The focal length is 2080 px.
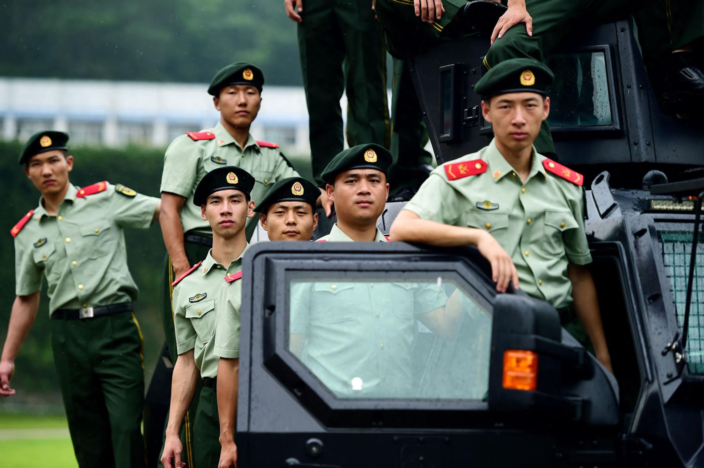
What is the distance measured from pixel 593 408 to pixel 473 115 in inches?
124

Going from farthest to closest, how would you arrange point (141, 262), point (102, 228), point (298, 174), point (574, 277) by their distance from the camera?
1. point (141, 262)
2. point (102, 228)
3. point (298, 174)
4. point (574, 277)

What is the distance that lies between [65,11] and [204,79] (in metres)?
4.66

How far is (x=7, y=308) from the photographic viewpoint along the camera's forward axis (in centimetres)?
3192

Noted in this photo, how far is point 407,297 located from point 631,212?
1.19 metres

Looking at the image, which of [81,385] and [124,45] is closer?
[81,385]

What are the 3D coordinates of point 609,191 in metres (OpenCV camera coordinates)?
(0.85, -0.14, 6.86)

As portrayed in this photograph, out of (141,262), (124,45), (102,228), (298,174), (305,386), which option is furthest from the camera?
(124,45)

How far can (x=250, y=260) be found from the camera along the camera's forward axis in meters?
5.57

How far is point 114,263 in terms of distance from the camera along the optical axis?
11766 millimetres

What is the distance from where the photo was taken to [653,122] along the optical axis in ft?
25.1

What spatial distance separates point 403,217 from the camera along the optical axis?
5.98 metres

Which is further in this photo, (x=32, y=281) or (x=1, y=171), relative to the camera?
(x=1, y=171)

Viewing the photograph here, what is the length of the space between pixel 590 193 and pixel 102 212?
550 cm

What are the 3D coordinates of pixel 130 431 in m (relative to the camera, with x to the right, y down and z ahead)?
(-1.13, 1.01, 10.62)

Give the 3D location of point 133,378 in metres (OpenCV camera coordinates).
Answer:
(-1.17, 0.77, 11.18)

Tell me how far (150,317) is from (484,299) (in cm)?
2886

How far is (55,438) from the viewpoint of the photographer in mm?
26844

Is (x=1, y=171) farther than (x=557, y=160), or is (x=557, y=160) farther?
(x=1, y=171)

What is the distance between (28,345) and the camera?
31.9m

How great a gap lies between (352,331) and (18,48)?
49.7 meters

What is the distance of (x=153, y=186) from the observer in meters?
36.6

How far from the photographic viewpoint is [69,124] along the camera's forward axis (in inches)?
2270
